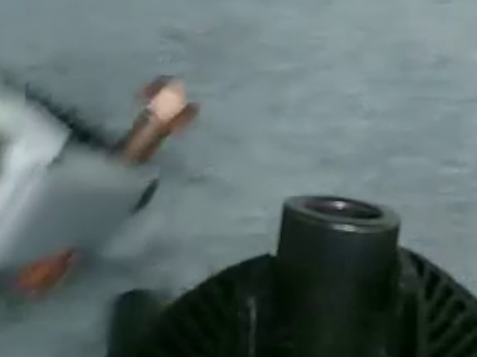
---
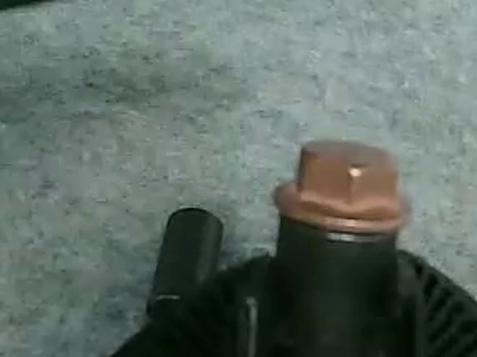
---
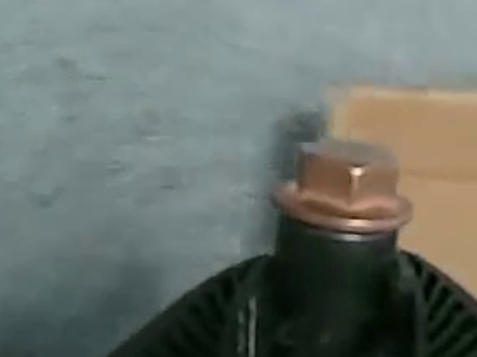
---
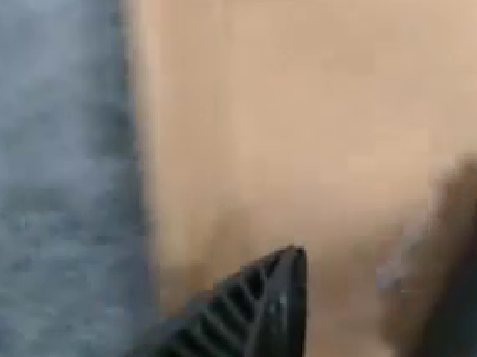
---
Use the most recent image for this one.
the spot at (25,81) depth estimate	0.185 meters
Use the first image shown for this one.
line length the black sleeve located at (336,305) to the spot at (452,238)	0.160 meters
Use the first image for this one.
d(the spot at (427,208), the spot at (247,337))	0.177 meters
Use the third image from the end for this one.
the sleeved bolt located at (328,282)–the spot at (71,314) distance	0.129 meters
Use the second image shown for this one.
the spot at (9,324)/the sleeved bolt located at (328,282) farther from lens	the spot at (9,324)
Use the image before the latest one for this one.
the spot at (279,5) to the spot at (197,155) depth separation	0.055 meters
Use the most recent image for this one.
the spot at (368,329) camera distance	0.156 meters
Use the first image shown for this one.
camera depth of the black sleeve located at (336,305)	0.118 meters
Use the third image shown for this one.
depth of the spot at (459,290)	0.114 meters
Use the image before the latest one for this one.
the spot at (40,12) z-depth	0.349 meters
